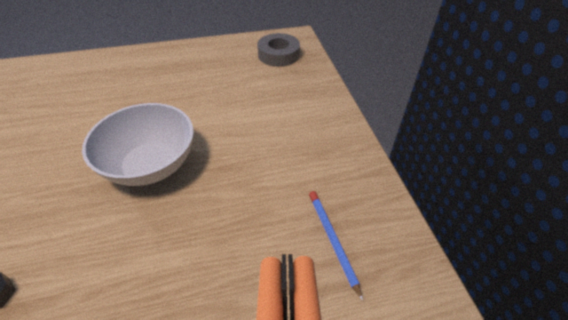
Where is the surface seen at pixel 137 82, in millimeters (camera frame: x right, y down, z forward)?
(-203, -107, 479)

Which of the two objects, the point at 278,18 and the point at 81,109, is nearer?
the point at 81,109

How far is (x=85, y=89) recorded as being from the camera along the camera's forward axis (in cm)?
46.8

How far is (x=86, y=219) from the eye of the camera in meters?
0.332

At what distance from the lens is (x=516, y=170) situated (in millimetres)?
529

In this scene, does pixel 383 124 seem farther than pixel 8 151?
Yes

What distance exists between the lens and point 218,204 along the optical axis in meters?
0.344

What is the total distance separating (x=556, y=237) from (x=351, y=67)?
5.196ft

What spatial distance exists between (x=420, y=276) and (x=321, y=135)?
18.7cm

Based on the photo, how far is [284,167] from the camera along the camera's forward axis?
37.7 cm

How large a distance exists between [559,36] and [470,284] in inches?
18.67

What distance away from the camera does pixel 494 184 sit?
578 millimetres

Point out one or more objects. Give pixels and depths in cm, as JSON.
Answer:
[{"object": "bowl", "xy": [138, 144], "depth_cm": 39.1}, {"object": "pencil", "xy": [335, 244], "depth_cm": 30.7}]

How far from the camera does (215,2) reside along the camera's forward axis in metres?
2.477

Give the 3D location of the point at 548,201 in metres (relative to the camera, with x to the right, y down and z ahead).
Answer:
(0.370, 0.058, 0.485)

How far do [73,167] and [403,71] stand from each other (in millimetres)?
1840

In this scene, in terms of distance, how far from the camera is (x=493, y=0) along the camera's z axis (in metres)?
0.518

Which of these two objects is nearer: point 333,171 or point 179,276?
point 179,276
